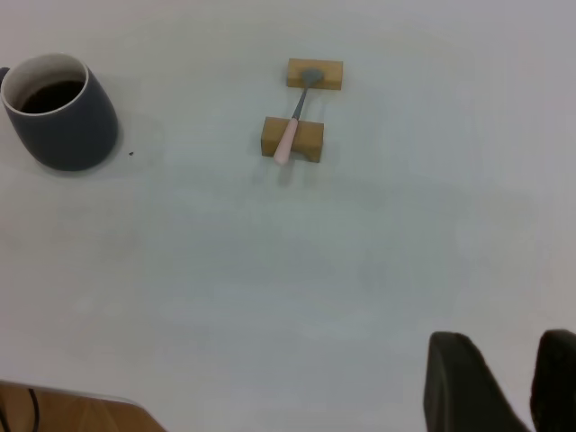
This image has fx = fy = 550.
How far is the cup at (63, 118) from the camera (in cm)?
50.9
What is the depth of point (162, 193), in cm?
54.2
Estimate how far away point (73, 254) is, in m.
0.510
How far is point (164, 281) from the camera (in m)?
0.496
